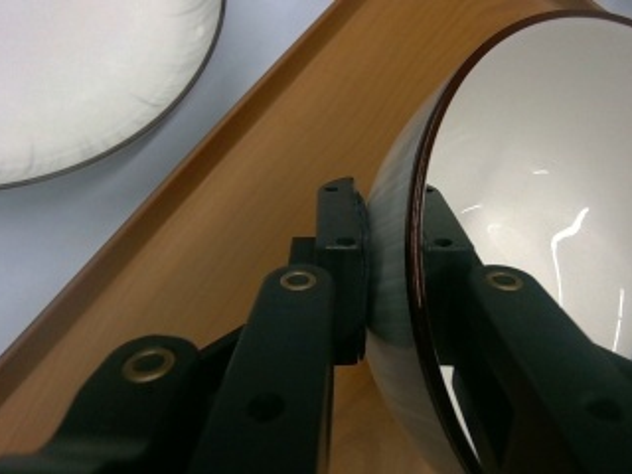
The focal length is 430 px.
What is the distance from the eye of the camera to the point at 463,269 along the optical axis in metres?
0.07

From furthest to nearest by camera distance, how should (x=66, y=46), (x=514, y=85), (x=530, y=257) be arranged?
1. (x=66, y=46)
2. (x=530, y=257)
3. (x=514, y=85)

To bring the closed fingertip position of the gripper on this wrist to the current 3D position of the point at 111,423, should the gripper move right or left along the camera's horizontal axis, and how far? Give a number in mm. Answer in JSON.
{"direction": "left", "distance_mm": 35}

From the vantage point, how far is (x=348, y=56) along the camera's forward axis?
0.21 metres

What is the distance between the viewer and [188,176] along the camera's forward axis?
0.18 meters

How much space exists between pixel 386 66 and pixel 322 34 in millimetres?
35

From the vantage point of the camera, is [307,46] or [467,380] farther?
[307,46]

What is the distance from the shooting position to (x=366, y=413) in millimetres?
172

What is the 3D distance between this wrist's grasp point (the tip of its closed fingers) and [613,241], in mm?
80

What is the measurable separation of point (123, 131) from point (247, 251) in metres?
0.07

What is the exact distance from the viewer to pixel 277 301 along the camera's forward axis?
6.5 cm

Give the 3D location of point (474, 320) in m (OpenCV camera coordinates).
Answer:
(0.023, 0.012, 0.061)

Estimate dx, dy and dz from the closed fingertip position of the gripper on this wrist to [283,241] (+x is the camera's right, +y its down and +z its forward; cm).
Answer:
(-2.6, 0.7, 8.0)

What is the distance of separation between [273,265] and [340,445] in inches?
3.02

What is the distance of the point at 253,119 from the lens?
19.6cm

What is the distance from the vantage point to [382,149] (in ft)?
0.67

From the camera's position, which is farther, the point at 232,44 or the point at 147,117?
the point at 232,44

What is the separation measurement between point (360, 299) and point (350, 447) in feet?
0.39

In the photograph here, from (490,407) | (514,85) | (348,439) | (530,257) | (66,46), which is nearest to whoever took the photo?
(490,407)

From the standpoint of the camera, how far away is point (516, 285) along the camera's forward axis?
64 mm

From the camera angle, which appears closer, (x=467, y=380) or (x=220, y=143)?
(x=467, y=380)

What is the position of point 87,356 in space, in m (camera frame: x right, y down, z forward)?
(-0.085, 0.045, 0.167)

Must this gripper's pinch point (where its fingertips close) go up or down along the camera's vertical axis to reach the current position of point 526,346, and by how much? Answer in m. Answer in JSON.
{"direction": "down", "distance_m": 0.018}

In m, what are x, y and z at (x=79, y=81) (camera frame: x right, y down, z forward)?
(-0.101, -0.066, 0.190)

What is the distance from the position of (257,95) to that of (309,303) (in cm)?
14.9

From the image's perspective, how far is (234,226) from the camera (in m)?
0.19

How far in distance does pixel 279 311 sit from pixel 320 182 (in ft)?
0.45
